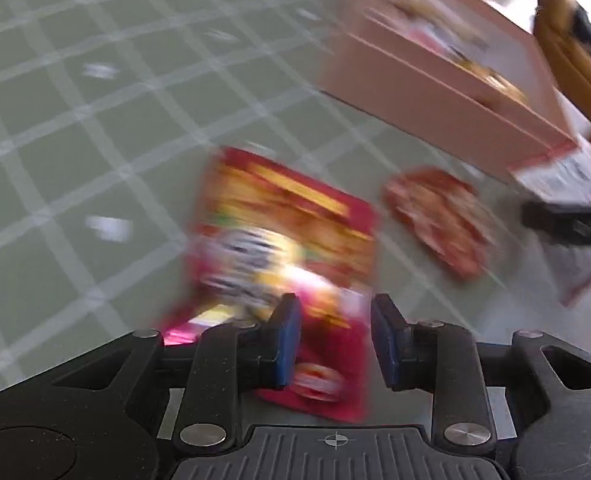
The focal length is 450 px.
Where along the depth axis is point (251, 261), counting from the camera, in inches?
Approx. 7.7in
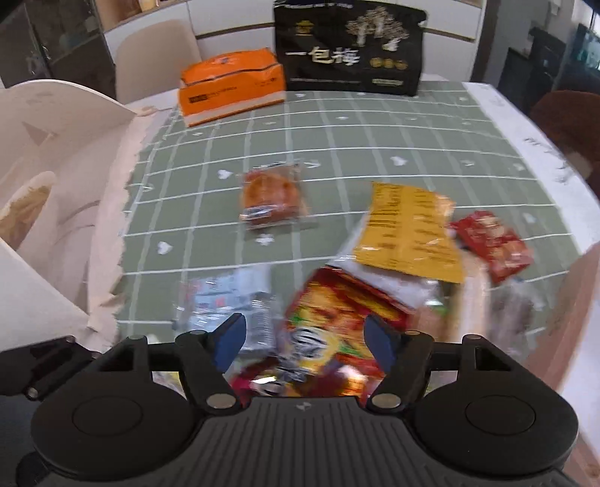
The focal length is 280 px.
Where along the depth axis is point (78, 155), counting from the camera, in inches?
Approx. 14.4in
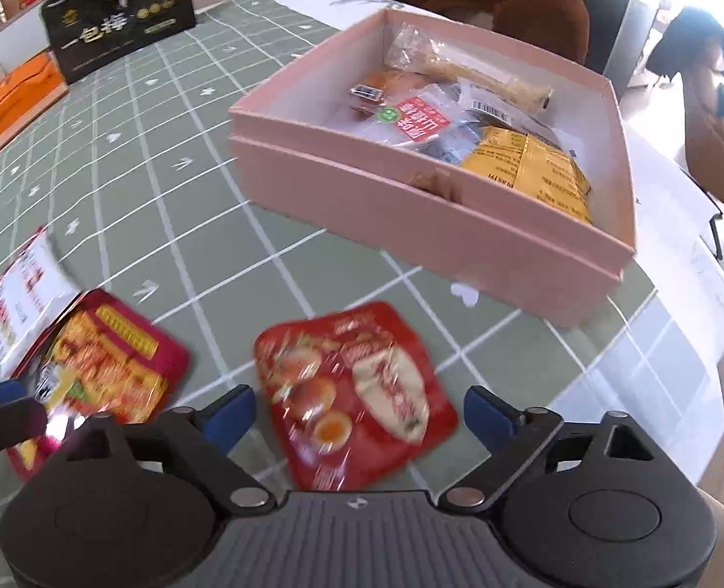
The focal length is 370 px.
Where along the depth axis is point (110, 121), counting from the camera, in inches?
Approx. 10.9in
